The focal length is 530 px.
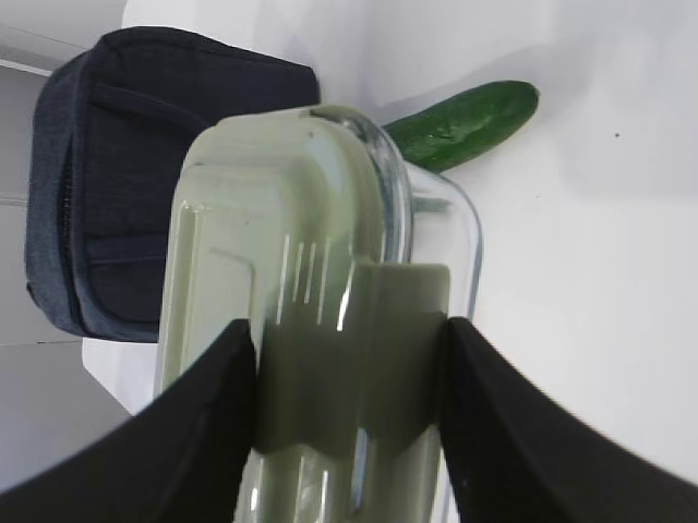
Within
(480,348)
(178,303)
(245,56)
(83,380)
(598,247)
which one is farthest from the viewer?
(83,380)

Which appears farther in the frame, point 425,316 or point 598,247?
point 598,247

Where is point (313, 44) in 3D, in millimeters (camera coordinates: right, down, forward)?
(-34, -178, 483)

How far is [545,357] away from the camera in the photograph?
0.306 m

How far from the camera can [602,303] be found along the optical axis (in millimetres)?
285

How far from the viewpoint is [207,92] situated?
0.386 meters

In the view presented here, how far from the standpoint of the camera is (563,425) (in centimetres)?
7.7

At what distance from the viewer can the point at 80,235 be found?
32.2 centimetres

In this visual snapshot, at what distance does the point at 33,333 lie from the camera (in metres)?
1.387

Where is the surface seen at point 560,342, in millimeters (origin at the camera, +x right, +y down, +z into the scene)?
(116, 57, 300)

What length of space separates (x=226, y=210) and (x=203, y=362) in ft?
0.171

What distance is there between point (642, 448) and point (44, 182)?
395 millimetres

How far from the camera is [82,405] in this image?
1544 mm

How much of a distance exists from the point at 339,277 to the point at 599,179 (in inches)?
9.23

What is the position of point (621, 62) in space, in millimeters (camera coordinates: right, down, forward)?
(142, -94, 283)

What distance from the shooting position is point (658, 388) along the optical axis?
0.864ft

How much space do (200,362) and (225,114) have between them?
0.328 metres

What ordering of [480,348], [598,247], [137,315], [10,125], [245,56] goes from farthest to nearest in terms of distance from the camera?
[10,125] → [245,56] → [137,315] → [598,247] → [480,348]

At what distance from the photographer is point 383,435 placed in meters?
0.104

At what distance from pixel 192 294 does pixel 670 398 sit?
0.232 metres

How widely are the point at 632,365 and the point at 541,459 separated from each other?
0.783ft
